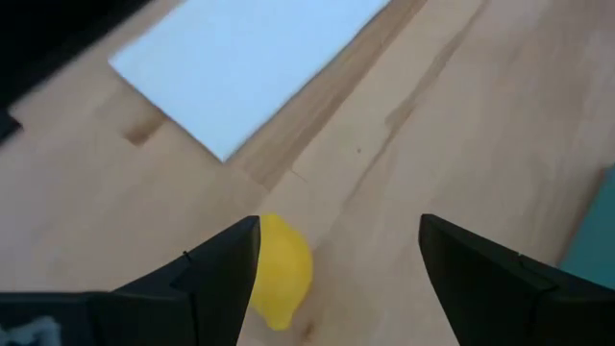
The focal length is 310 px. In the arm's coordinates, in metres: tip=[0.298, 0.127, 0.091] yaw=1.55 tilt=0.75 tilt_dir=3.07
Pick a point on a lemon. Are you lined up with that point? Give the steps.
Lemon: pixel (280, 271)
Where the gripper would land if it went straight down: (317, 262)
Offset right in the picture: about -0.022 m
Offset up in the picture: about -0.009 m
Picture right, in the arm's axes = (cos(yaw), sin(yaw)) = (cos(1.55), sin(1.55)) = (0.021, 1.000)
Picture up, in the arm's axes = (-sin(yaw), cos(yaw)) = (-1.000, 0.021)
Move = offset right * picture right + offset up * picture up = -0.022 * (0.021, 1.000) + (-0.009) * (-1.000, 0.021) = (0.009, -0.022) m
Goal = tip + move = (0.298, 0.127) + (0.009, -0.022) = (0.307, 0.105) m
Distance to move = sqrt(0.009^2 + (-0.022)^2) = 0.024 m
Lined up (within 0.02 m)? 0.024 >= 0.02, so no
